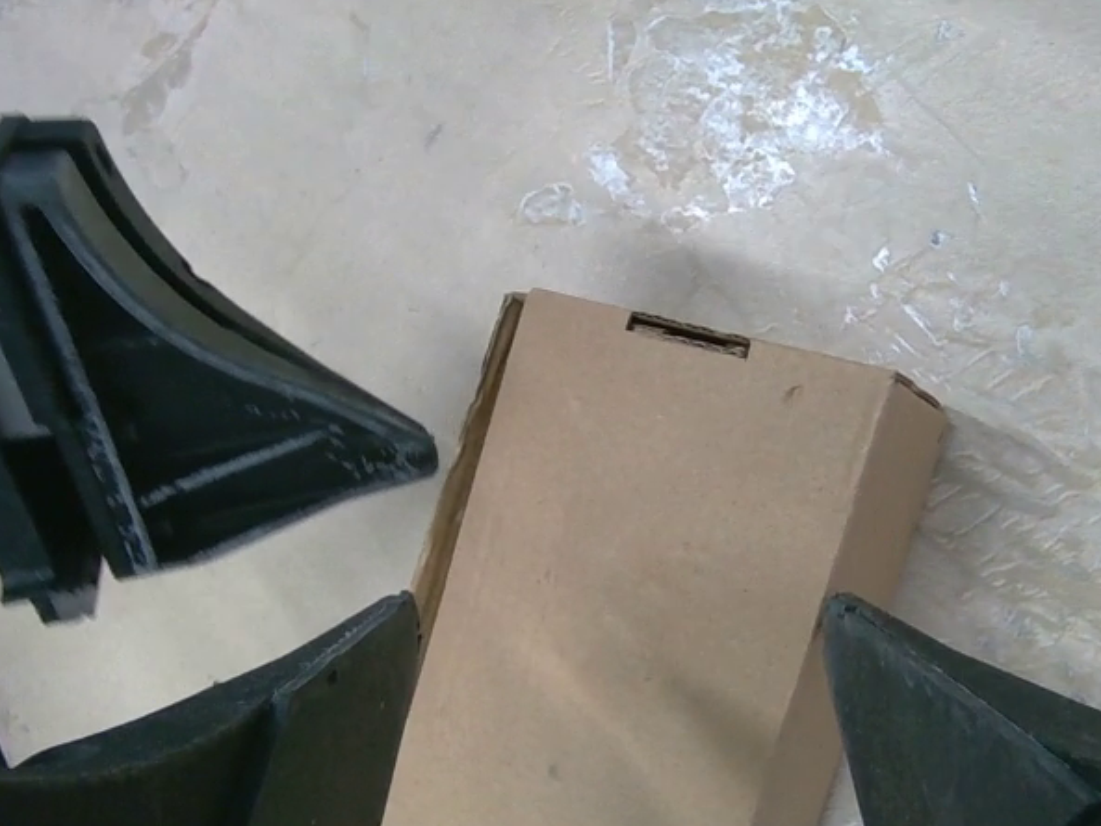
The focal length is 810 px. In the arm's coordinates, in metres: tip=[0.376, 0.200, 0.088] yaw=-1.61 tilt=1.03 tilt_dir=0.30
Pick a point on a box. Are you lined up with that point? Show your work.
Box: at (684, 490)
Where the gripper would land if lowered straight down: (676, 585)
Error right in the picture ≈ 0.002 m
Error up in the picture ≈ 0.019 m
Picture right, in the arm's axes = (cos(yaw), sin(yaw)) = (cos(-1.61), sin(-1.61)) = (-0.039, -0.999)
Picture up, in the arm's axes = (-sin(yaw), cos(yaw)) = (0.999, -0.039)
Move = error right * picture right + error up * picture up = 0.002 * (-0.039, -0.999) + 0.019 * (0.999, -0.039) = (0.019, -0.003) m
New position = tip + move = (0.376, 0.200) + (0.019, -0.003) = (0.395, 0.197) m
Distance to move = sqrt(0.019^2 + (-0.003)^2) = 0.019 m
Lined up (within 0.02 m)? 0.019 < 0.02, so yes
